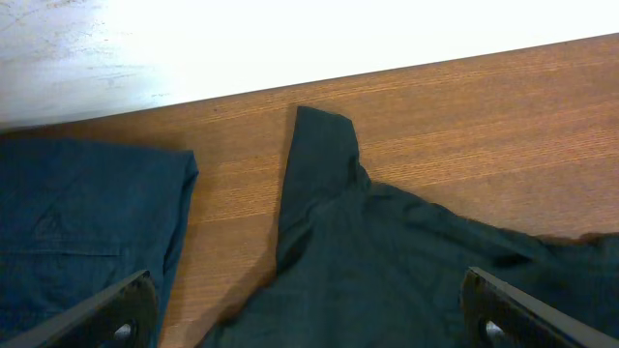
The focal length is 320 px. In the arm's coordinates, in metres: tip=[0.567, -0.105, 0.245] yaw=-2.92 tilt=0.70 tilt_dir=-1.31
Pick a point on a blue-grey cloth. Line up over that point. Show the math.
Blue-grey cloth: at (95, 196)
Going straight down, the gripper lands at: (317, 261)
Error right in the picture ≈ -0.227 m
Error up in the picture ≈ 0.063 m
Picture right, in the arm's axes = (cos(yaw), sin(yaw)) = (cos(-2.92), sin(-2.92)) = (-0.976, -0.220)
Picture up, in the arm's axes = (-sin(yaw), cos(yaw)) = (0.220, -0.976)
Move = error right × picture right + error up × picture up = -0.227 × (-0.976, -0.220) + 0.063 × (0.220, -0.976) = (0.235, -0.012) m
Target = tip + move = (0.567, -0.105) + (0.235, -0.012) = (0.802, -0.117) m
Length of the move = √(0.235² + (-0.012)²) = 0.235 m
Lined up to begin with (within 0.02 m)? 0.235 ≥ 0.02, so no
